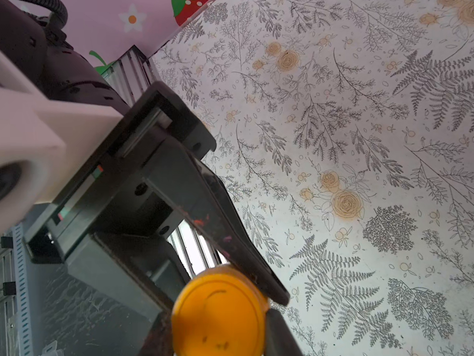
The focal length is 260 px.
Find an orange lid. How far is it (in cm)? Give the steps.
Location: (220, 308)
Edges: (172, 320), (264, 329)
Size in pixels = √((264 - 172)² + (329 - 320)²) = 92 px
Actual size ≈ 3.1 cm
Depth = focal length × actual size / size in pixels = 260 × 3.1 / 92 = 8.8 cm
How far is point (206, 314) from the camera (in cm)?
8.6
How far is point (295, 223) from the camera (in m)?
0.405
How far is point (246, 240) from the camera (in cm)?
11.2
